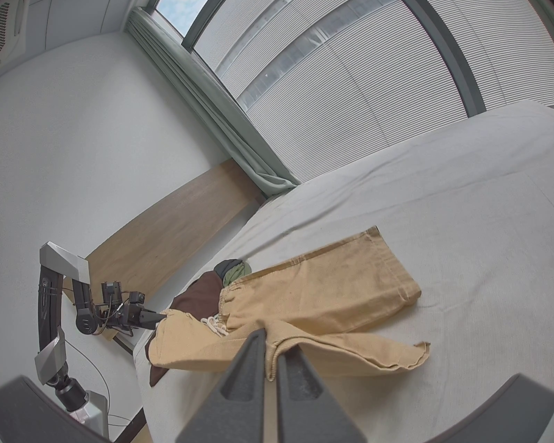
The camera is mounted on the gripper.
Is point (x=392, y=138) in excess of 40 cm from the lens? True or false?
true
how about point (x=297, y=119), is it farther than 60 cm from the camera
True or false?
true
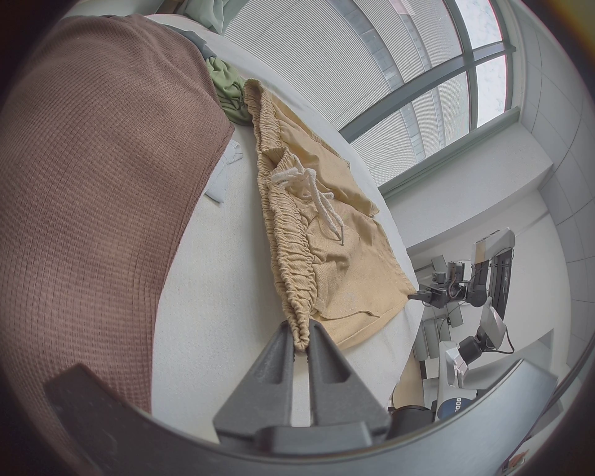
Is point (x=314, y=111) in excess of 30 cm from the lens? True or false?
true
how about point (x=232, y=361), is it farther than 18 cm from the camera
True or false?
false
